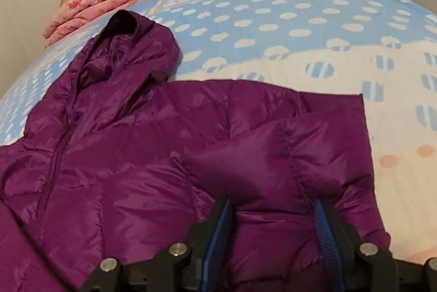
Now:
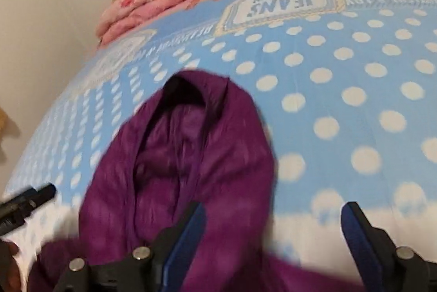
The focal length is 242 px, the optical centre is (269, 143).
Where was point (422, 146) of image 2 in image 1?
[290, 35]
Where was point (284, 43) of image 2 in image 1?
[200, 9]
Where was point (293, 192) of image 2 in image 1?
[191, 65]
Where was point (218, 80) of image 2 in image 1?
[147, 20]
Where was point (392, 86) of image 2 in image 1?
[273, 16]
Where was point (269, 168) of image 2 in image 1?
[175, 53]
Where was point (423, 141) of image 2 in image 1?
[291, 33]
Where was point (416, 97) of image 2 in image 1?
[290, 18]
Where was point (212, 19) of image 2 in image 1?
[146, 9]
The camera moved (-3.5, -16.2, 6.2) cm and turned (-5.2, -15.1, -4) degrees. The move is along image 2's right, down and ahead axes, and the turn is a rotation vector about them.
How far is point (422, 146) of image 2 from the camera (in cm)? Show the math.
Same point in image 1: (290, 35)
Lens distortion: too large to triangulate
Depth: about 19.5 cm
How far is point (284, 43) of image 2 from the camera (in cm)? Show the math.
Same point in image 1: (200, 9)
Lens distortion: too large to triangulate
Depth: about 36.5 cm
